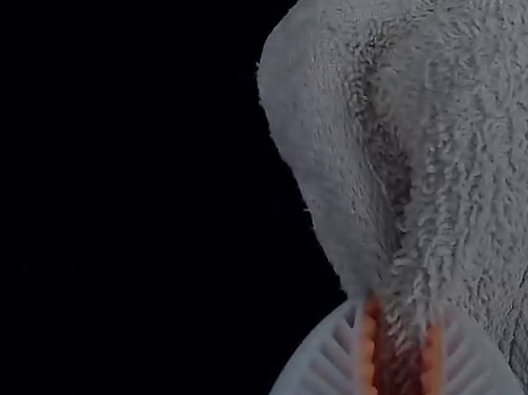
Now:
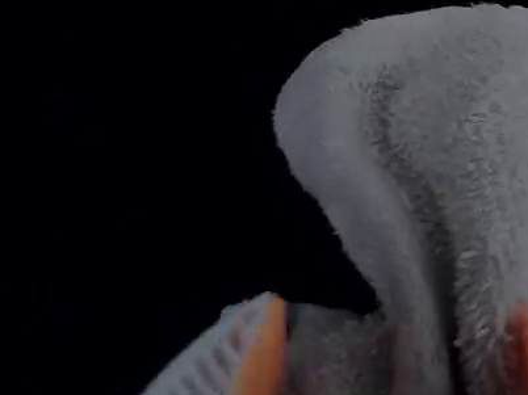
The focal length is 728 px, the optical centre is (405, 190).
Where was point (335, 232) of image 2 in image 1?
moved
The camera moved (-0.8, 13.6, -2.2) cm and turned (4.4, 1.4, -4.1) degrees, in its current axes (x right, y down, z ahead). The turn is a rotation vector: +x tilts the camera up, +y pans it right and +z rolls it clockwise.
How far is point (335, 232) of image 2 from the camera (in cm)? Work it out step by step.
In image 1: it moved, so can't triangulate
Depth by eye ≈ 13.2 cm
